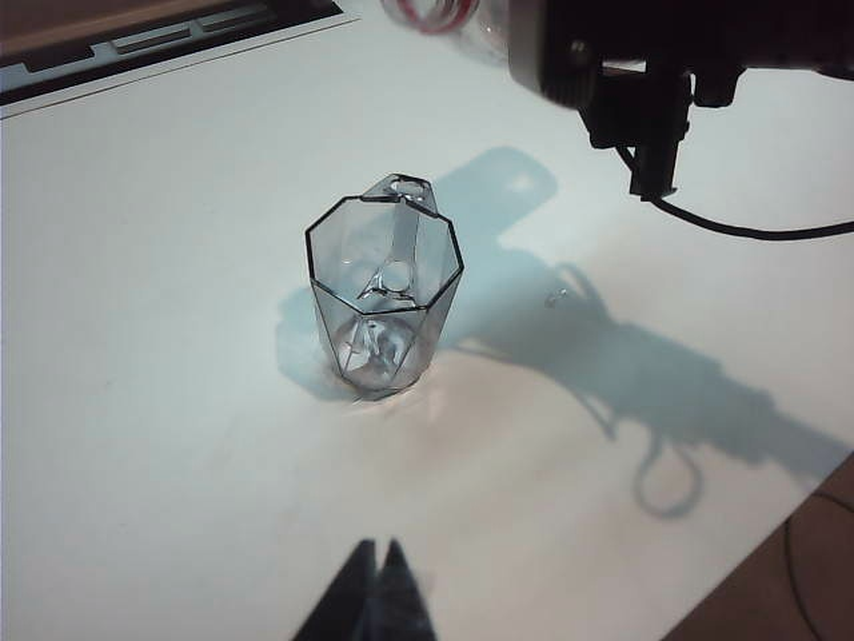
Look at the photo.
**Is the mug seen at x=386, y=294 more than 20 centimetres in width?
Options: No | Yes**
No

